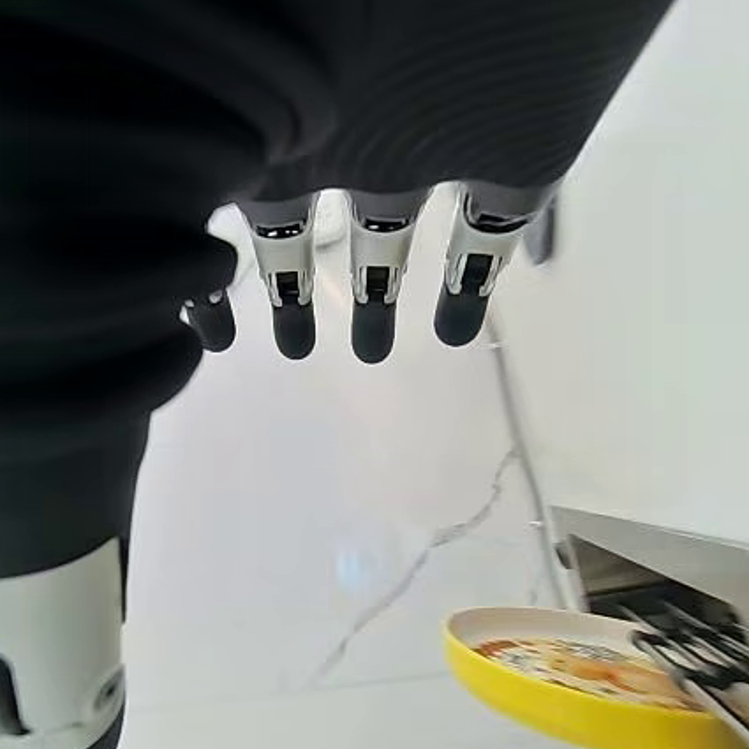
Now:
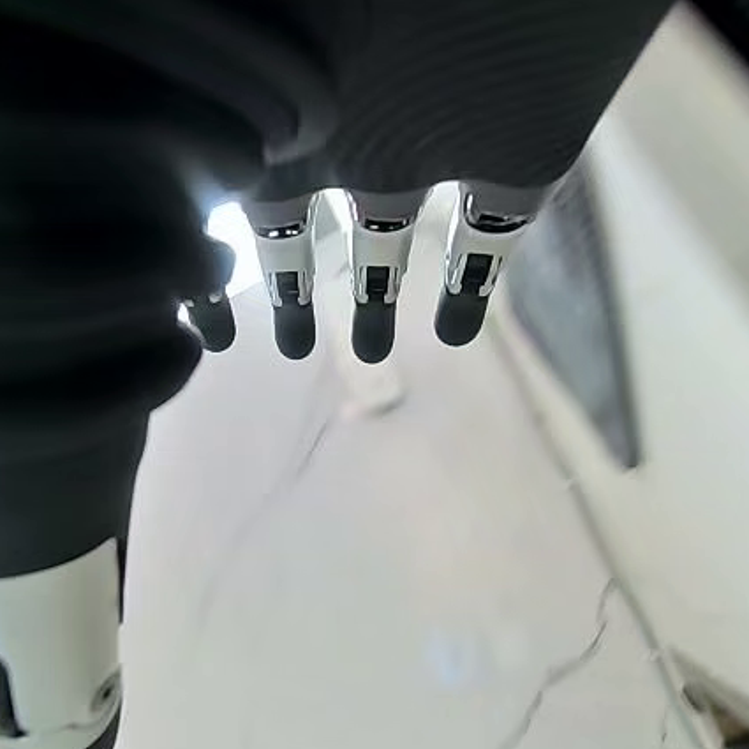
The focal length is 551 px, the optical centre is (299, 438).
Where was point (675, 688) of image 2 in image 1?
[550, 550]
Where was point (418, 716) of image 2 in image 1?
[306, 560]
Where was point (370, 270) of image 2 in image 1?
on the gripper
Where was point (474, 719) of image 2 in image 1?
[359, 568]
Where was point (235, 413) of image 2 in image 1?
hidden
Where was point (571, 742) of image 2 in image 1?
[445, 597]
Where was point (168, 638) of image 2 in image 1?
hidden
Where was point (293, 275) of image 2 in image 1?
on the gripper
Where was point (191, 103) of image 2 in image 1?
on the gripper
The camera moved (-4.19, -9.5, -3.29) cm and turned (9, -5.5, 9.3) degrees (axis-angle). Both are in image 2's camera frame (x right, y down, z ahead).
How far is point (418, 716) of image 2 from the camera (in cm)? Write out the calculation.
Match in image 1: (306, 560)
Lens distortion: small
Corrected for the turn = (306, 560) rotated by (-9, 5.5, -9.3) degrees = (389, 649)
Parallax in y = 649 − 716 = -67 px
Pixels from centre = 649 − 438 = 211 px
Depth = (focal length × move down − pixels from centre × move ahead) / parallax = (551 × (-9.5) − 211 × (-3.29)) / (-67) = (-5234.5 − (-694.19)) / (-67) = -4540.31 / (-67) = 67.8 cm
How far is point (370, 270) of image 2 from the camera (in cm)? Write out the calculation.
Match in image 1: it moves with the camera, so can't triangulate
Depth by eye ≈ 17.8 cm
